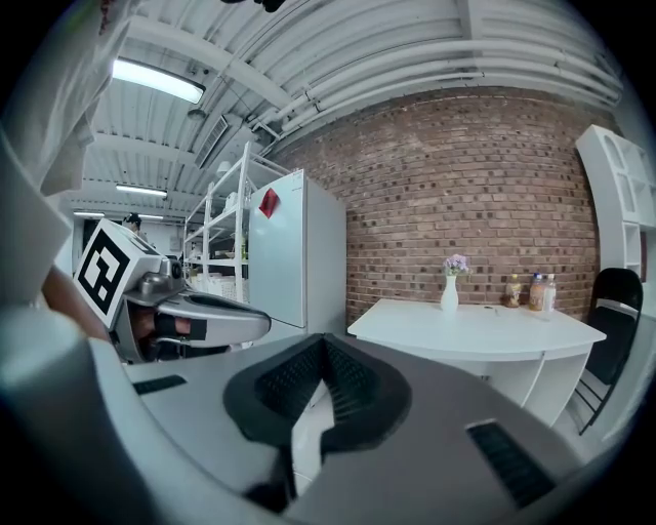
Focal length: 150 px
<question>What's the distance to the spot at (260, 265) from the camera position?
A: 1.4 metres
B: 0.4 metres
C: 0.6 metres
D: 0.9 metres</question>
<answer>D: 0.9 metres</answer>
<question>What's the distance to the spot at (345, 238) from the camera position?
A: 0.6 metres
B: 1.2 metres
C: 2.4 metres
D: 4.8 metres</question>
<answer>B: 1.2 metres</answer>
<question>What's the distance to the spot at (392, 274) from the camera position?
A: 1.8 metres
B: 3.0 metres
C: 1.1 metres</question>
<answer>C: 1.1 metres</answer>
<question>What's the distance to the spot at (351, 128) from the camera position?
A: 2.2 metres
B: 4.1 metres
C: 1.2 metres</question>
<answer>C: 1.2 metres</answer>
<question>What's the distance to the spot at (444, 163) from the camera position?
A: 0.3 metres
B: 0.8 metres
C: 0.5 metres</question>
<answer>B: 0.8 metres</answer>
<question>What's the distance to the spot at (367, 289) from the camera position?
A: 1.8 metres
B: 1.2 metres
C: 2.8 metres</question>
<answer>B: 1.2 metres</answer>
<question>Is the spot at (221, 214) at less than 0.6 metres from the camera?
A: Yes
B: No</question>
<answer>B: No</answer>
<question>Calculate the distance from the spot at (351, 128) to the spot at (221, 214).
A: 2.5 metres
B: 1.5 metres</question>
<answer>B: 1.5 metres</answer>
